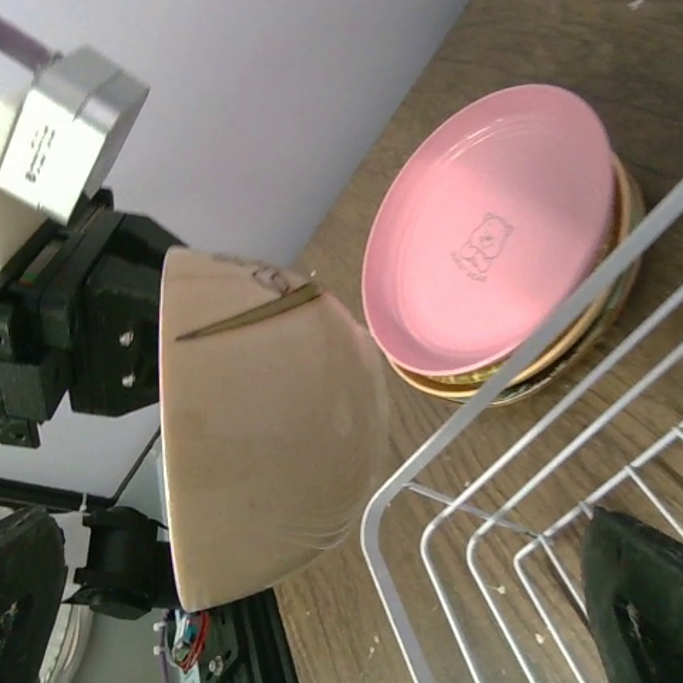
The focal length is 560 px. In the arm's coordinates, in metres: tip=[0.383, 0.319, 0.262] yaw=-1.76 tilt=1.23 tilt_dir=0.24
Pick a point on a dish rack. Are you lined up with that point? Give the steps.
Dish rack: pixel (539, 562)
Spot straight below the gripper: right of the image
Gap right in the image ≈ -0.096 m
Gap up in the image ≈ 0.047 m
Image right, in the arm's axes = (cos(yaw), sin(yaw)) = (cos(-1.76), sin(-1.76)) = (-0.188, -0.982)
Image up, in the arm's axes = (-sin(yaw), cos(yaw)) = (0.982, -0.188)
Move = gap right * image right + gap up * image up = -0.096 * (-0.188, -0.982) + 0.047 * (0.982, -0.188) = (0.064, 0.085) m
New position = tip + move = (0.383, 0.319) + (0.064, 0.085) = (0.447, 0.404) m
Length of the move = sqrt(0.064^2 + 0.085^2) = 0.106 m
Lined up (within 0.02 m)? 0.106 >= 0.02, so no
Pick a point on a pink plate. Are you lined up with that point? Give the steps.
Pink plate: pixel (493, 224)
Spot straight below the gripper: right of the image
Gap right in the image ≈ -0.055 m
Gap up in the image ≈ 0.253 m
Image right, in the arm's axes = (cos(yaw), sin(yaw)) = (cos(-1.76), sin(-1.76)) = (-0.188, -0.982)
Image up, in the arm's axes = (-sin(yaw), cos(yaw)) = (0.982, -0.188)
Move = gap right * image right + gap up * image up = -0.055 * (-0.188, -0.982) + 0.253 * (0.982, -0.188) = (0.259, 0.006) m
New position = tip + move = (0.383, 0.319) + (0.259, 0.006) = (0.642, 0.325) m
Length of the move = sqrt(0.259^2 + 0.006^2) = 0.259 m
Lined up (within 0.02 m)? 0.259 >= 0.02, so no
